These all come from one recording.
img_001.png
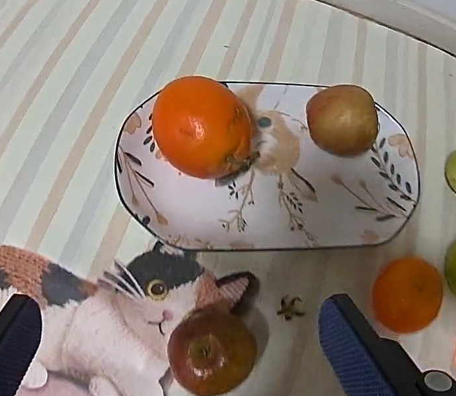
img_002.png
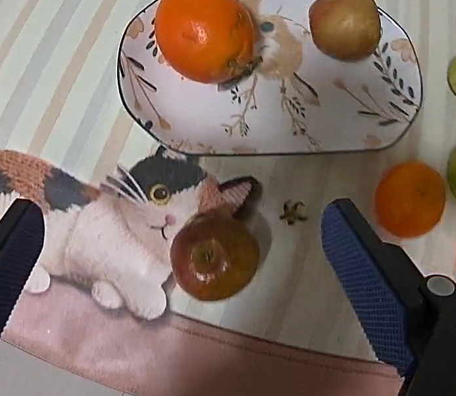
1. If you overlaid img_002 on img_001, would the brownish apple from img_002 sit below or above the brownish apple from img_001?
above
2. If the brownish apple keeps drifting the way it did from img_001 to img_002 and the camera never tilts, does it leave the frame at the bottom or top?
top
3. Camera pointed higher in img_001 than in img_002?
yes
